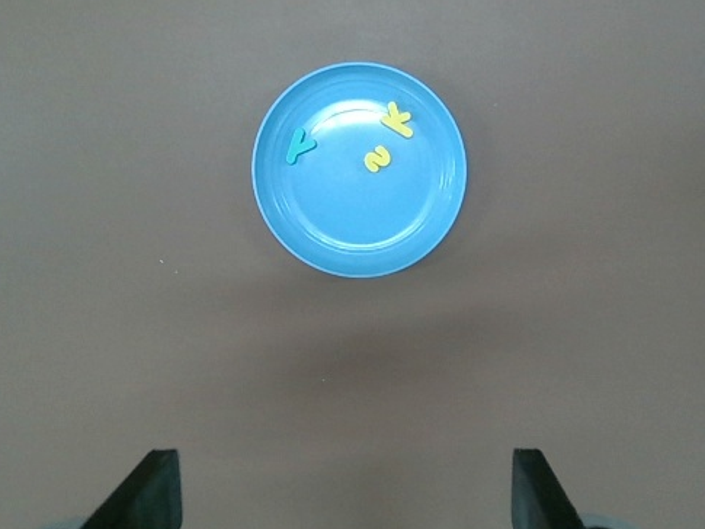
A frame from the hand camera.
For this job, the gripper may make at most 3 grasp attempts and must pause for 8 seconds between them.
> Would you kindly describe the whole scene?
A round blue plate sits on a plain grey-brown surface, holding three small pieces shaped like letters or numbers, two yellow and one teal. Two dark gripper fingers reach in from the bottom edge of the photo.
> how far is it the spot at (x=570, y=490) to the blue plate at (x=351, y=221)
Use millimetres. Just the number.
381
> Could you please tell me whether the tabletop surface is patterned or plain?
The surface is mostly plain, with a few tiny pale specks on it.
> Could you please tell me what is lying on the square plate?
The plate is actually round, and three small character-shaped pieces are lying on it.
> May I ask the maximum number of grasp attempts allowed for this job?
3 grasp attempts.
